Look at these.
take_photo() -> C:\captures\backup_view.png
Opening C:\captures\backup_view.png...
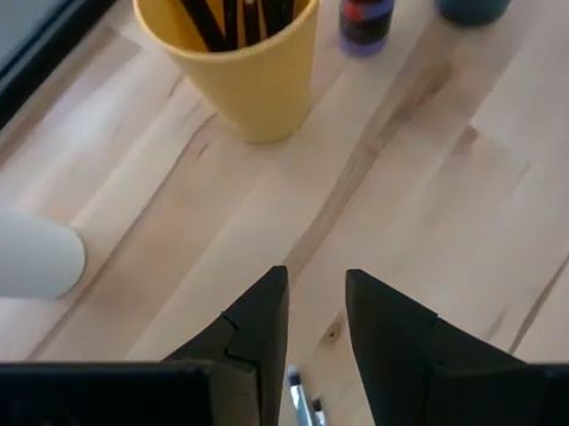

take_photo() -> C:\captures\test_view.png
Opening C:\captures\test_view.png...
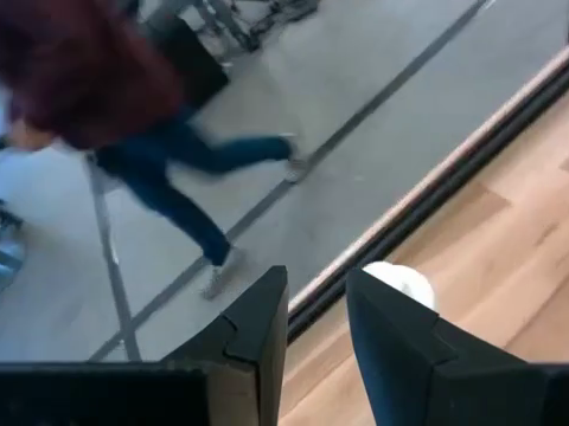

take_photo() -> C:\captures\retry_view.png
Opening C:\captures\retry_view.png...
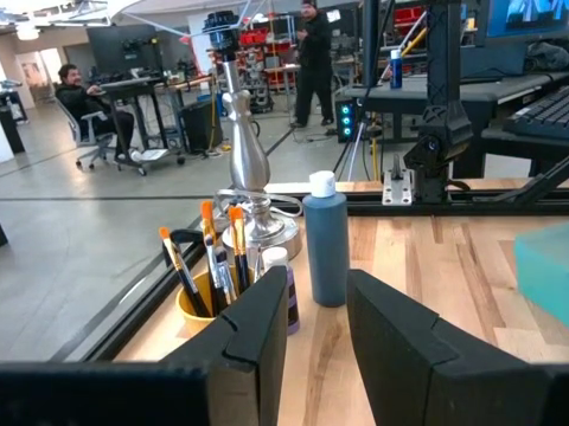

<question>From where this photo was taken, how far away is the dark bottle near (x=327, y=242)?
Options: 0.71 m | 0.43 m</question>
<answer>0.43 m</answer>
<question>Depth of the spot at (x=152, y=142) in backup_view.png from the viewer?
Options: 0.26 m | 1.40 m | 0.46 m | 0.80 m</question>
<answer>0.26 m</answer>
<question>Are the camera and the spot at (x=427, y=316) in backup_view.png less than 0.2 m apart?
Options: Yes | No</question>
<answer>Yes</answer>
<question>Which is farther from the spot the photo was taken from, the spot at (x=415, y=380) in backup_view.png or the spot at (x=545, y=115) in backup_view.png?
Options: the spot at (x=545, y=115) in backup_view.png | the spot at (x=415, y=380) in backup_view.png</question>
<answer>the spot at (x=545, y=115) in backup_view.png</answer>
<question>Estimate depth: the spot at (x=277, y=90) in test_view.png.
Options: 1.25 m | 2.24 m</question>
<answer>2.24 m</answer>
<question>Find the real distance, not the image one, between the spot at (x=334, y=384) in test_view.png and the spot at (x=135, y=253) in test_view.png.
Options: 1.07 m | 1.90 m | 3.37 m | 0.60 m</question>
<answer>1.90 m</answer>
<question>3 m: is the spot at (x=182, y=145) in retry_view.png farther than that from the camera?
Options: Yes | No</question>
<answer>Yes</answer>
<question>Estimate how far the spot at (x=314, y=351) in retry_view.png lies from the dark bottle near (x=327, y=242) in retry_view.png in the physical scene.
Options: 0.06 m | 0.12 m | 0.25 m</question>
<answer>0.12 m</answer>
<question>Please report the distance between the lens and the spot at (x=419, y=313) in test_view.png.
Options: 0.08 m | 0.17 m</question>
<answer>0.08 m</answer>
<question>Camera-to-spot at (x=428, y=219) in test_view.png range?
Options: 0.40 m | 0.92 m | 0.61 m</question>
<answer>0.40 m</answer>
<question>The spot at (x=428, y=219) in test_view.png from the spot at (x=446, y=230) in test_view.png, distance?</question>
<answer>0.02 m</answer>
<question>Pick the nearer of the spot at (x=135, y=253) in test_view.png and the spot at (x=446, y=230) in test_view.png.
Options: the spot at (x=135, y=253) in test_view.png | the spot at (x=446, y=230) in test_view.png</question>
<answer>the spot at (x=446, y=230) in test_view.png</answer>
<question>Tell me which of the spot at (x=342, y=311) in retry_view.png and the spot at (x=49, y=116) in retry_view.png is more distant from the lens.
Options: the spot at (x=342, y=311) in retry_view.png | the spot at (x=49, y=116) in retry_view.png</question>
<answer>the spot at (x=49, y=116) in retry_view.png</answer>
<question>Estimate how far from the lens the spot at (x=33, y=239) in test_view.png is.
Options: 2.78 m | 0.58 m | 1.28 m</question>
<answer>2.78 m</answer>
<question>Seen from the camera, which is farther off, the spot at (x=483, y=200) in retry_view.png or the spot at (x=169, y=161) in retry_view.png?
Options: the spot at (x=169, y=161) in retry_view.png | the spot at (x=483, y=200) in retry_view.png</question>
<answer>the spot at (x=169, y=161) in retry_view.png</answer>
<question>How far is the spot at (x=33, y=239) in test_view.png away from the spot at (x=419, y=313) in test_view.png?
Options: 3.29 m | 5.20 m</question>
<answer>3.29 m</answer>
